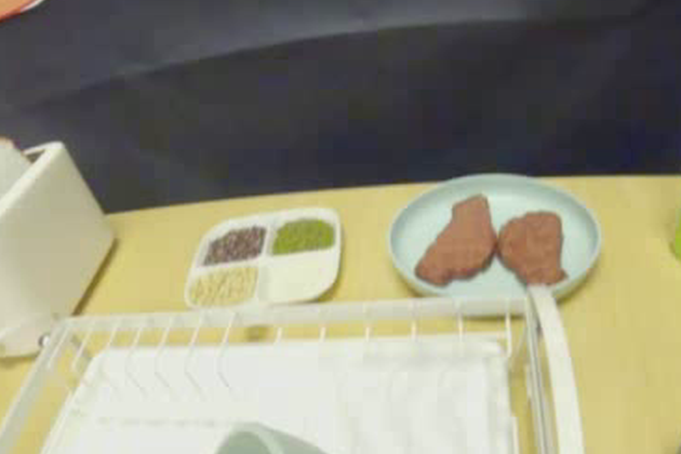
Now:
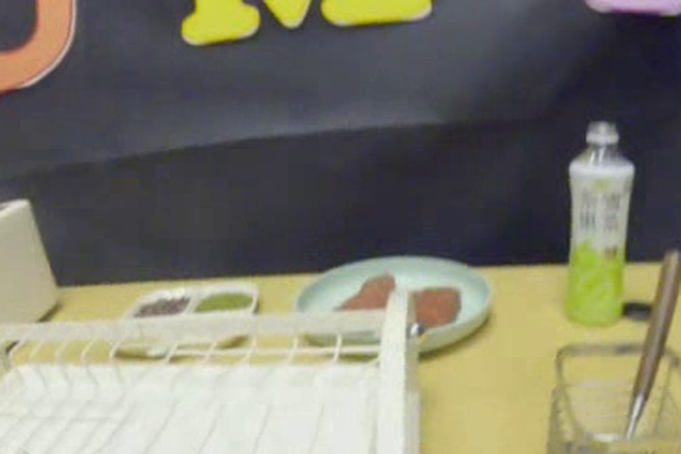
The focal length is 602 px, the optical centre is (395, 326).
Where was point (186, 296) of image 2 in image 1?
[259, 227]
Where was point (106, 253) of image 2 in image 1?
[155, 173]
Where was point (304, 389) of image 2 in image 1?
[422, 363]
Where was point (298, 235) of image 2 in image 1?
[371, 139]
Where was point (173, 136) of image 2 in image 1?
[215, 43]
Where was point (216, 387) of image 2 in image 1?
[329, 364]
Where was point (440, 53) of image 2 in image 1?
out of view
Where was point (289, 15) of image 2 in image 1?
out of view
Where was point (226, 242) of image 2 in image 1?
[288, 150]
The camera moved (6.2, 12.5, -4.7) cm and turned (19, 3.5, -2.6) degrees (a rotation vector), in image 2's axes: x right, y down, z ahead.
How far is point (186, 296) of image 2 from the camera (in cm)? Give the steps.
In image 1: (259, 227)
Lens distortion: too large to triangulate
Depth by eye ≈ 70.6 cm
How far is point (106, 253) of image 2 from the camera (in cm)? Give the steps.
In image 1: (155, 173)
Lens distortion: too large to triangulate
Depth by eye ≈ 84.4 cm
